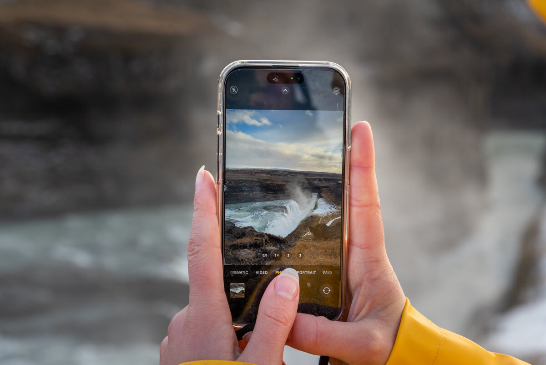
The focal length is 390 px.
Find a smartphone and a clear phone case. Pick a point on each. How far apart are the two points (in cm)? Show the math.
Smartphone: at (284, 181), depth ≈ 21.9 cm
Clear phone case: at (347, 145), depth ≈ 21.7 cm
Offset in the image plane ≈ 4.1 cm
Depth offset = 21.9 - 21.7 = 0.2 cm
Straight-line distance = √(offset in the image plane² + depth offset²) = √(4.1² + 0.2²) = 4.1 cm
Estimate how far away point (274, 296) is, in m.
0.181
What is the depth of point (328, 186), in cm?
22.1
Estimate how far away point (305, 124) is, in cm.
22.1
